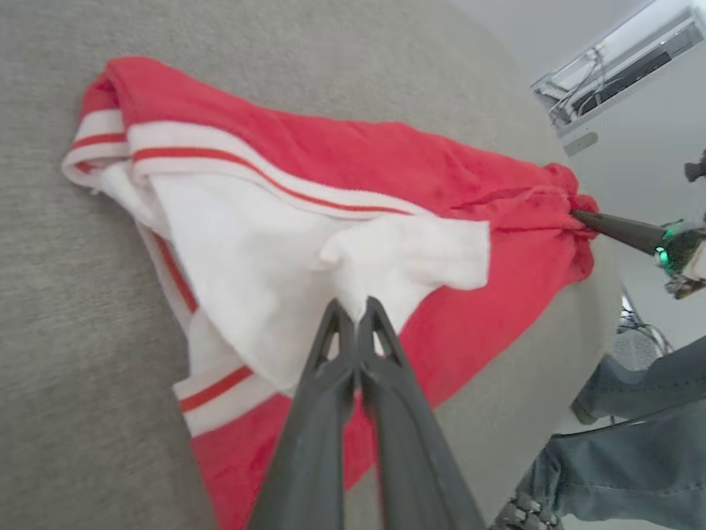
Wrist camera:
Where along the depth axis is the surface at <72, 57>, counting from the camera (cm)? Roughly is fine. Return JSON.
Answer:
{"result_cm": 14}
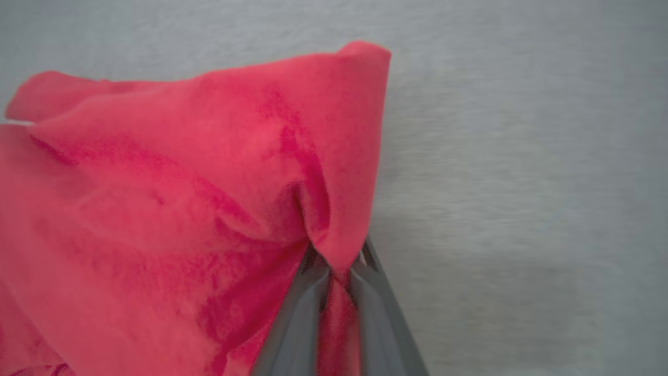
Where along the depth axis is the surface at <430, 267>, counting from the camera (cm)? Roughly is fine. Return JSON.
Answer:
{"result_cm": 12}
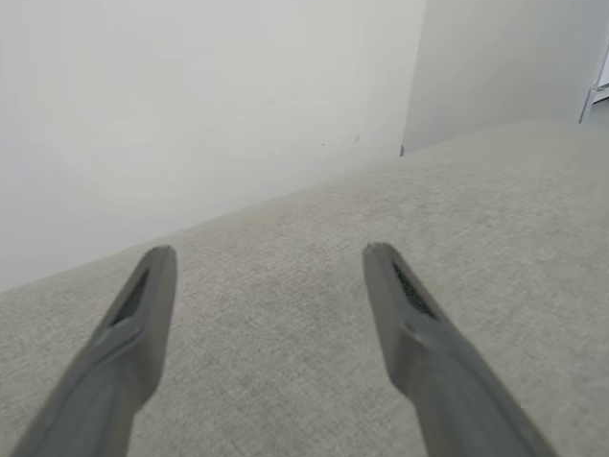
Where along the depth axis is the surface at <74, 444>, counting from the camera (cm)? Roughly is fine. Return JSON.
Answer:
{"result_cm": 6}
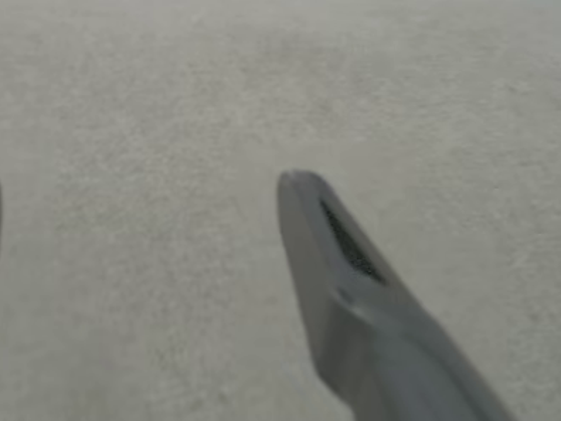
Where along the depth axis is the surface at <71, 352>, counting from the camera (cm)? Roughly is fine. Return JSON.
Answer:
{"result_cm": 19}
